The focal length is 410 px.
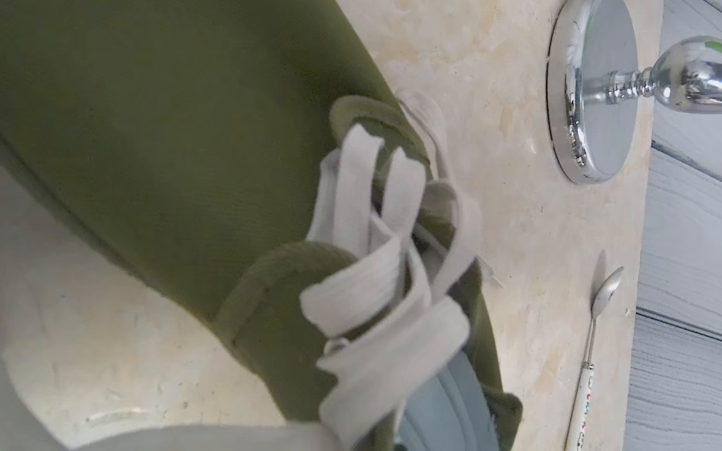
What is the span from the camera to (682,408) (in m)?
0.547

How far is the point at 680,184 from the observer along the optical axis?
54.7 centimetres

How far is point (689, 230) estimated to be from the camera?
0.542 m

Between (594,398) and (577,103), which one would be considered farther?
(594,398)

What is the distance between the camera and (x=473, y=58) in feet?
0.799

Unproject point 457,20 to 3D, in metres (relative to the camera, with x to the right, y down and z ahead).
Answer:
(0.054, -0.108, 0.230)

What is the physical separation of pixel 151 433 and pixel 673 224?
64.6 cm

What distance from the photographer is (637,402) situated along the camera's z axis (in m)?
0.571

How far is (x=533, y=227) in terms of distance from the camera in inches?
12.33

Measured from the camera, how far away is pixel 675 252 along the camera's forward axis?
0.550 metres

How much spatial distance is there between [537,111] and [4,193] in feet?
1.001

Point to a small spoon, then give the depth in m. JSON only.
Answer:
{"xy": [587, 369], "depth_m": 0.406}

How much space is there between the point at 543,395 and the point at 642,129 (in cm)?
33.2

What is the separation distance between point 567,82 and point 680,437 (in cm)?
51.5

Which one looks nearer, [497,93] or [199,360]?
[199,360]

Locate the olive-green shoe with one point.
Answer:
(144, 108)

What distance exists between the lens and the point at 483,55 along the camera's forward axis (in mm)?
251

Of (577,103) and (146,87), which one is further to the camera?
(577,103)

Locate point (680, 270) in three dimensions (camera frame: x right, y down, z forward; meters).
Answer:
(0.425, 0.056, 0.548)
